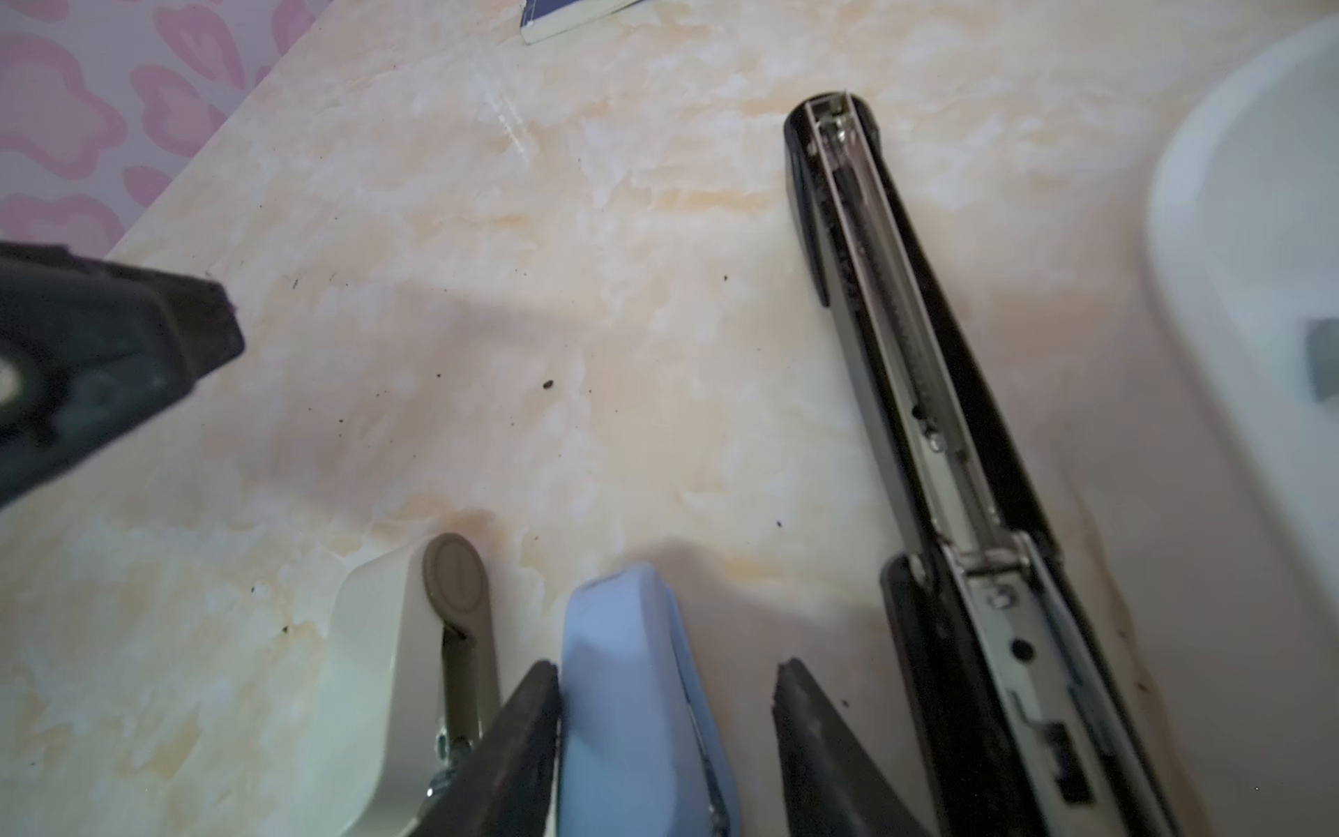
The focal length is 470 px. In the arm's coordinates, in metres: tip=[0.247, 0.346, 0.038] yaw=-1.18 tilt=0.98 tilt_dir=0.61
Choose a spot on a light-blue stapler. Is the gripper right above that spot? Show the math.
Light-blue stapler: pixel (630, 725)
Going straight down, the gripper lands at: (660, 686)
Offset right in the picture: about -0.002 m
Offset up in the picture: about -0.006 m
Picture right, in the arm's axes = (cos(yaw), sin(yaw)) = (cos(-1.18), sin(-1.18)) = (0.381, -0.925)
Picture up, in the arm's axes = (-sin(yaw), cos(yaw)) = (0.925, 0.381)
Move = offset right * picture right + offset up * picture up = -0.002 * (0.381, -0.925) + (-0.006) * (0.925, 0.381) = (-0.006, 0.000) m
Goal = tip + move = (0.247, 0.346) + (-0.006, 0.000) = (0.241, 0.346) m
Distance to move = sqrt((-0.006)^2 + 0.000^2) = 0.006 m
Lined up (within 0.02 m)? 0.006 < 0.02, so yes
